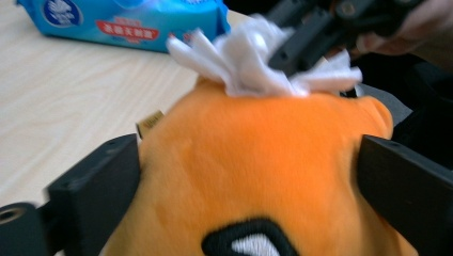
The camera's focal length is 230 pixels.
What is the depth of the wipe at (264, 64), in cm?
10.0
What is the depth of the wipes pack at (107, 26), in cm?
23.6
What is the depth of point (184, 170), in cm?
7.6
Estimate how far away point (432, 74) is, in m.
0.256
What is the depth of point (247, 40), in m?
0.092
